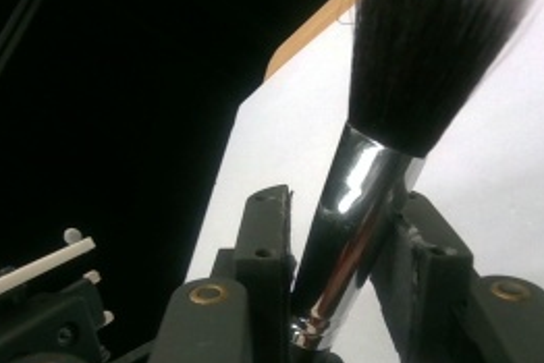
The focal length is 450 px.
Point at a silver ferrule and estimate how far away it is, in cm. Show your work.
Position in the image: (372, 173)
Edges: (310, 230), (374, 255)
Span in pixels = sqrt((374 - 310)**2 + (255 - 230)**2) = 69 px
Actual span ~ 1.4 cm
Depth = focal length * actual span / span in pixels = 450 * 1.4 / 69 = 9.1 cm
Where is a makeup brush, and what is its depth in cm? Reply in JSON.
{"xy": [434, 34], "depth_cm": 6.8}
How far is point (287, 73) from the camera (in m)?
0.498
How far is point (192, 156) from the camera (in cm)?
118.0
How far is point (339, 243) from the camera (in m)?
0.090
